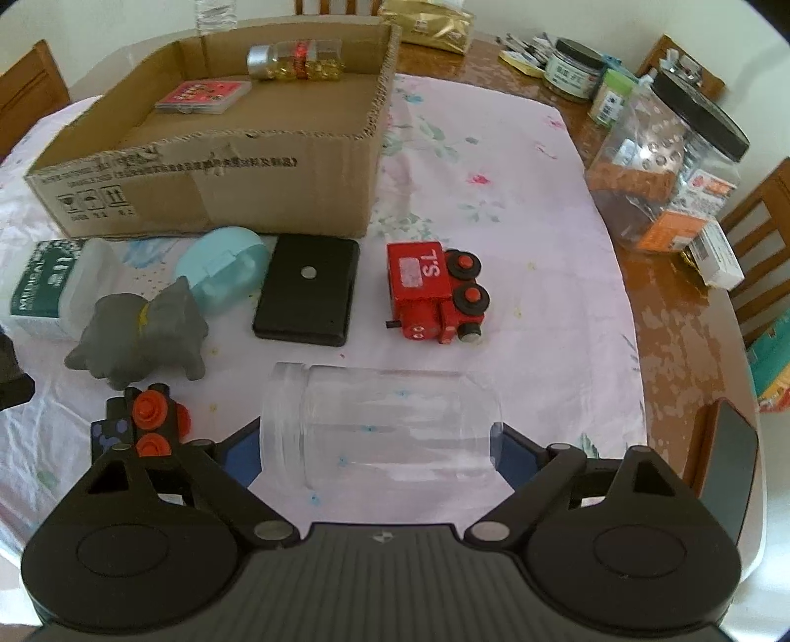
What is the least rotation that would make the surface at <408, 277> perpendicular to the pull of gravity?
4°.
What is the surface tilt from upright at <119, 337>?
80°.
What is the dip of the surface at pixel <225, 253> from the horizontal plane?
1°.
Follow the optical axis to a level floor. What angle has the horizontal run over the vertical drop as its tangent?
29°.
